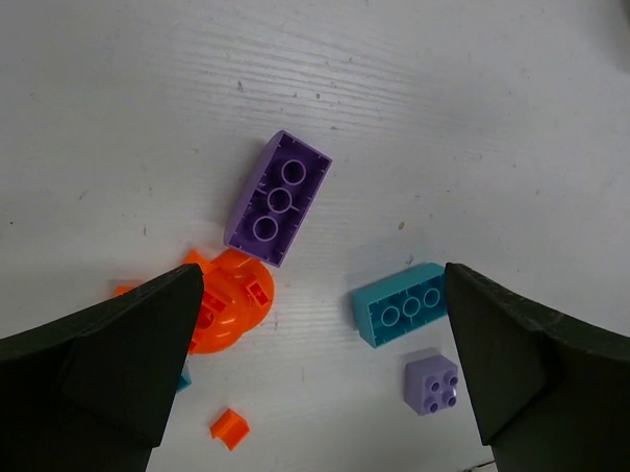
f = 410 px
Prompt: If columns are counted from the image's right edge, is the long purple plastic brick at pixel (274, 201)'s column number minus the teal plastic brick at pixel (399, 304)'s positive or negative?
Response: positive

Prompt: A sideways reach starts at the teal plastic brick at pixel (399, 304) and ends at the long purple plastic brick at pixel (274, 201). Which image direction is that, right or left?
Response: left

